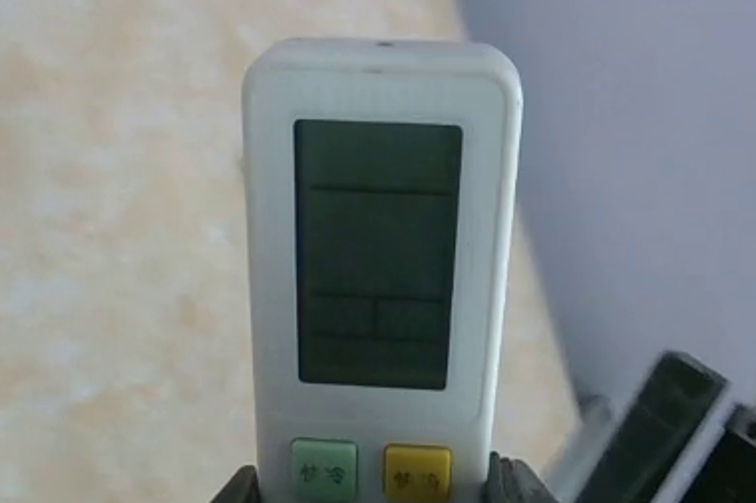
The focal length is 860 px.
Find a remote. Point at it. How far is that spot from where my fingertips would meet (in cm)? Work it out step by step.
Where the fingertips would meet: pixel (386, 481), depth ≈ 14.9 cm
Remote: pixel (380, 120), depth ≈ 10.8 cm
Forward = object depth - fingertip depth = 10.8 - 14.9 = -4.1 cm
Right of the fingertips ≈ -0.1 cm
Down from the fingertips ≈ -5.1 cm
Distance = sqrt(forward^2 + right^2 + down^2) = sqrt((-4.1)^2 + (-0.1)^2 + (-5.1)^2) = 6.5 cm
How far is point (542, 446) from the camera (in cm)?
79.2
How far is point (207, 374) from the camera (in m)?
0.472
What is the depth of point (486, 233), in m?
0.116
